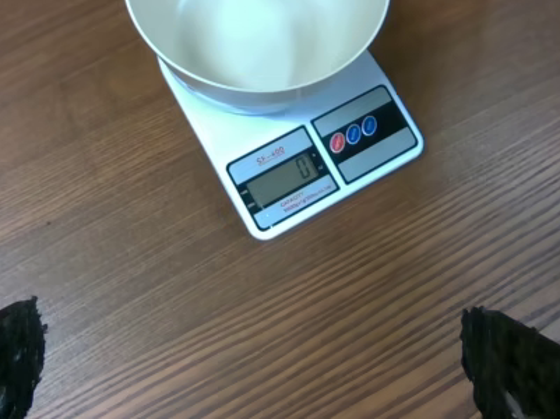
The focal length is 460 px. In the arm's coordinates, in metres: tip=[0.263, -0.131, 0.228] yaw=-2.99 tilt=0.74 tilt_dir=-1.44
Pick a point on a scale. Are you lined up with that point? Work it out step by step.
Scale: at (298, 158)
Going straight down, the gripper lands at: (254, 311)
Offset right in the picture ≈ 0.030 m
Offset up in the picture ≈ 0.108 m
Picture right, in the arm's axes = (cos(yaw), sin(yaw)) = (cos(-2.99), sin(-2.99)) = (-0.989, -0.151)
Picture up, in the arm's axes = (-sin(yaw), cos(yaw)) = (0.151, -0.989)
Move = offset right * picture right + offset up * picture up = 0.030 * (-0.989, -0.151) + 0.108 * (0.151, -0.989) = (-0.013, -0.111) m
Goal = tip + move = (0.263, -0.131) + (-0.013, -0.111) = (0.250, -0.242) m
Distance to move = sqrt((-0.013)^2 + (-0.111)^2) = 0.112 m
Lined up (within 0.02 m)? 0.112 >= 0.02, so no
